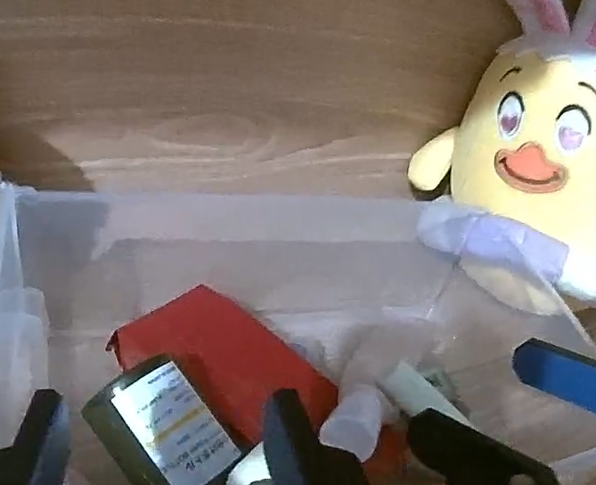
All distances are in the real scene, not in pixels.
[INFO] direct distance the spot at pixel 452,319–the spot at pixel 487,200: 76 millimeters
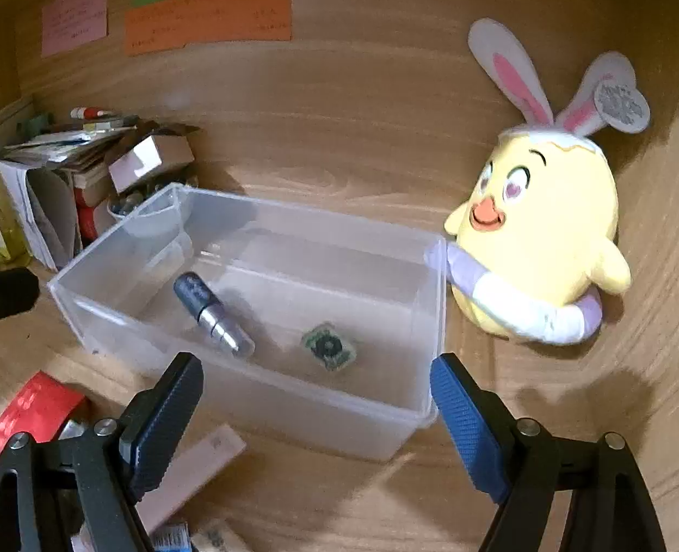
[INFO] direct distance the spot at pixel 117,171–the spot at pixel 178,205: 90 millimeters
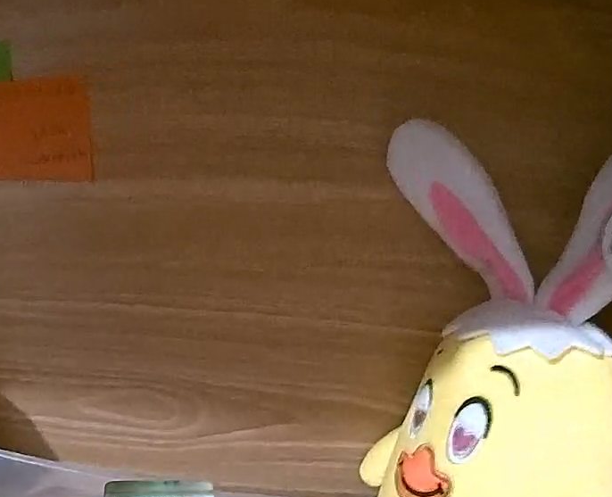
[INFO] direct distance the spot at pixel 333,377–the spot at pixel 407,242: 97 millimeters
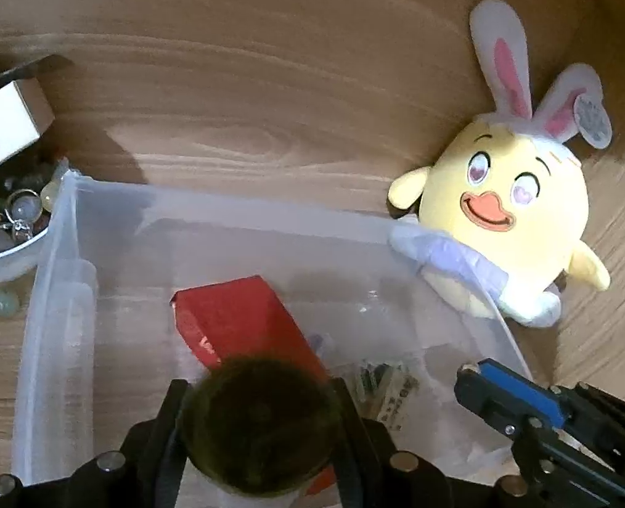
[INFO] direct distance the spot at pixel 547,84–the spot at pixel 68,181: 433 millimeters
